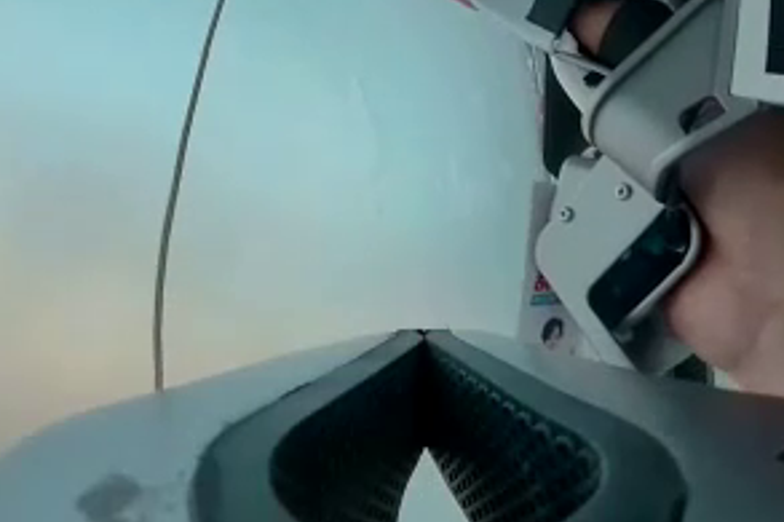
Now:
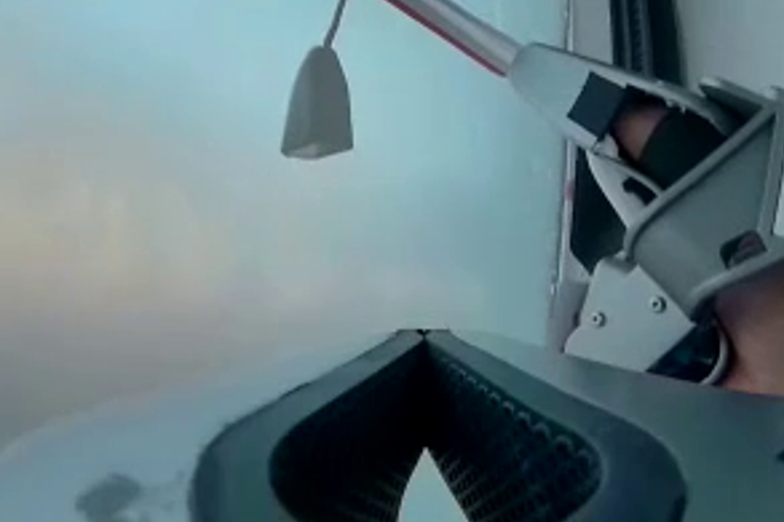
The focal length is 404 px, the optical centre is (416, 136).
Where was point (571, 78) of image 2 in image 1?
moved
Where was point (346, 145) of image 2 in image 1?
hidden
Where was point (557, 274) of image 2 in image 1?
hidden
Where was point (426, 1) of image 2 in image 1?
moved
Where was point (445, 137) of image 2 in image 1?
hidden
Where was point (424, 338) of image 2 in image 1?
on the gripper
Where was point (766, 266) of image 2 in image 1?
on the gripper
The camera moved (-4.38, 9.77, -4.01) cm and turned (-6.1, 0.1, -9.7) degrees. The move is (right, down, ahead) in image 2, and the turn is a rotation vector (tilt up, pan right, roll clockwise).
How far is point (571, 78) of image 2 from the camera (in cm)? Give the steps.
Same point in image 1: it moved, so can't triangulate
Depth ~ 14.9 cm
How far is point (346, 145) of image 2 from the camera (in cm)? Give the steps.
Same point in image 1: hidden, so can't triangulate
Depth ~ 20.9 cm
